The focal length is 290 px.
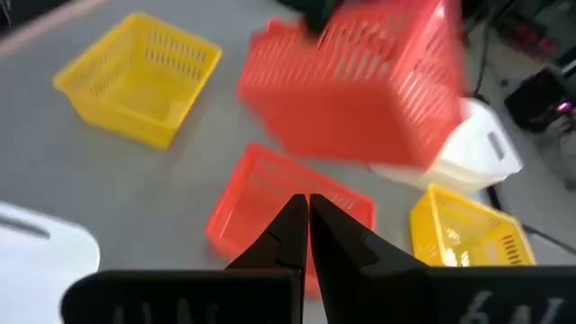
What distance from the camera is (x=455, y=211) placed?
1.316 feet

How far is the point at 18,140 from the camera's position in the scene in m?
0.275

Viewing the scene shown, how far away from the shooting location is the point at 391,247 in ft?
0.216

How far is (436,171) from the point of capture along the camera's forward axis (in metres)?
0.415

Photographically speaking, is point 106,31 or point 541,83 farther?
point 541,83

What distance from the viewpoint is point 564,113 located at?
2416 millimetres

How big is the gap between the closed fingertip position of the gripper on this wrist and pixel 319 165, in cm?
29.7

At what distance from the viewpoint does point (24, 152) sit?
0.271m

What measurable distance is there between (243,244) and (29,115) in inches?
10.02

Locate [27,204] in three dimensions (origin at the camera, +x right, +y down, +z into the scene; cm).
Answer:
(-21.8, 3.8, 24.7)

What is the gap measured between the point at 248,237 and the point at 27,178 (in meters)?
0.210

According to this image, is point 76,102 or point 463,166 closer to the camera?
point 76,102

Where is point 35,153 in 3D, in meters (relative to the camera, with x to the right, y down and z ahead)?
(-0.233, -0.007, 0.274)

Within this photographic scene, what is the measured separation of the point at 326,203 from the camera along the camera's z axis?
9.4 cm

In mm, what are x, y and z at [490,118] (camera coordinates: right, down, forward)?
(345, -69, 468)

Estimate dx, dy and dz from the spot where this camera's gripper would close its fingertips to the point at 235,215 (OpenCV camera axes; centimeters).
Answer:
(-5.8, 4.0, 19.9)

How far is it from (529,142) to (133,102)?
3135mm

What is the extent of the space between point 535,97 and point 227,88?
315.6 cm

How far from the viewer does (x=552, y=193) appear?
2.091 metres

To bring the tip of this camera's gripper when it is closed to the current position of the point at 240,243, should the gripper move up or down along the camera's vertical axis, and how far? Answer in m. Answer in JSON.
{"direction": "down", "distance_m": 0.065}

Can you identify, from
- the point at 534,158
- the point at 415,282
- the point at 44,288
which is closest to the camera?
the point at 415,282

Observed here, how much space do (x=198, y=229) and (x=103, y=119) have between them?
0.502ft

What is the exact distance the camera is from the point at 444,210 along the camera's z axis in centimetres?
40.2

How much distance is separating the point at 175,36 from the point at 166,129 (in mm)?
144

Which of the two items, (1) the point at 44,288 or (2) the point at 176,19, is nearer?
(1) the point at 44,288

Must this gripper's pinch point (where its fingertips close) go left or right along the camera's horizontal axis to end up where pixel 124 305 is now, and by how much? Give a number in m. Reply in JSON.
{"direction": "left", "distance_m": 0.029}

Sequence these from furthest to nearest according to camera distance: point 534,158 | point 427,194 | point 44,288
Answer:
point 534,158, point 427,194, point 44,288
